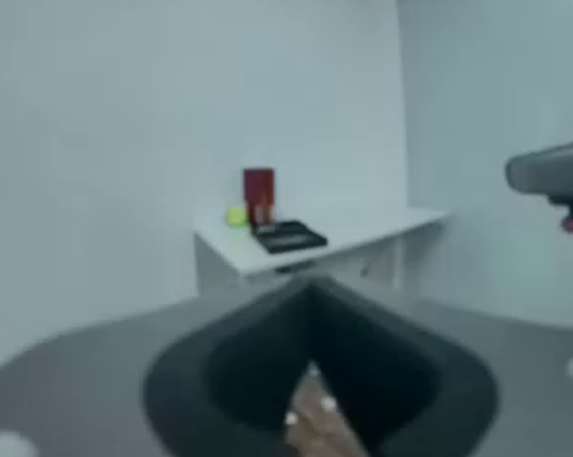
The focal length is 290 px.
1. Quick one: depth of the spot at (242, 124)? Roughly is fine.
About 1.39 metres.
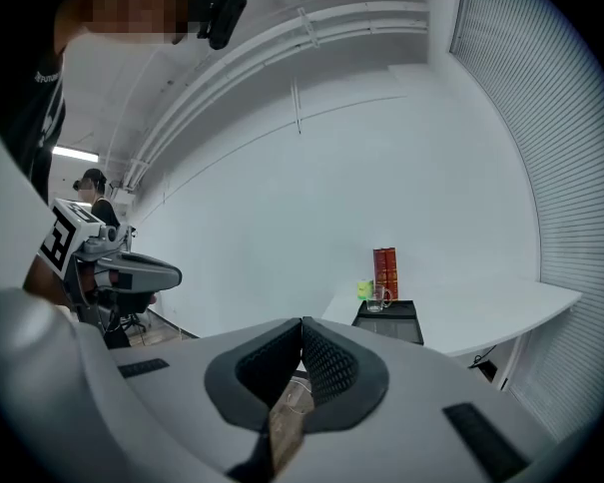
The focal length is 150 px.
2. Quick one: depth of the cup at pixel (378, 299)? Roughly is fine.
About 0.57 metres.
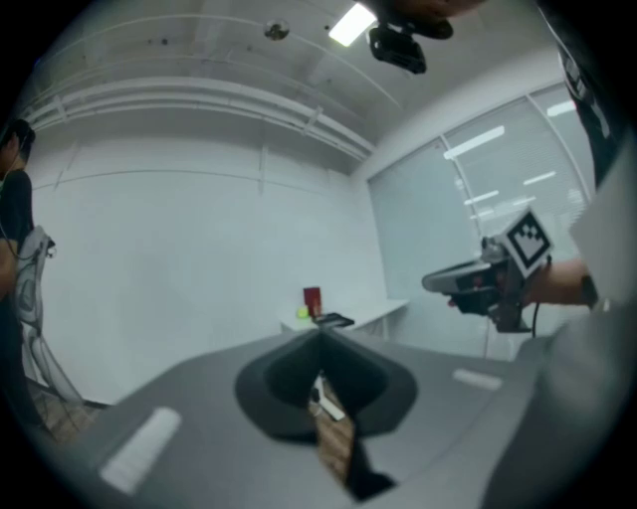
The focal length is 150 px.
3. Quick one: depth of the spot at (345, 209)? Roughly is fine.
About 1.99 metres.
